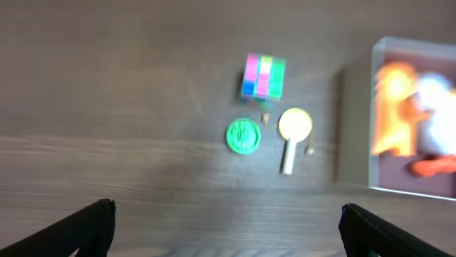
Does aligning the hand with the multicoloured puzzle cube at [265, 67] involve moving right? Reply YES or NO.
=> YES
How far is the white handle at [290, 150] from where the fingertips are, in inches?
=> 11.2in
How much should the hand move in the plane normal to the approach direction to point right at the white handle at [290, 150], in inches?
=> right 3.8in, down 4.6in
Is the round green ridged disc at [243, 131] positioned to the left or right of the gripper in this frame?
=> right
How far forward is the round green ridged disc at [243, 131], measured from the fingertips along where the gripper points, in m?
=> 0.247m
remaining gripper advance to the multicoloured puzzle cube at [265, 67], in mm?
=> 268mm
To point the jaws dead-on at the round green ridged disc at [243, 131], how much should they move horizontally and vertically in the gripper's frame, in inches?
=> right 0.8in, down 3.4in
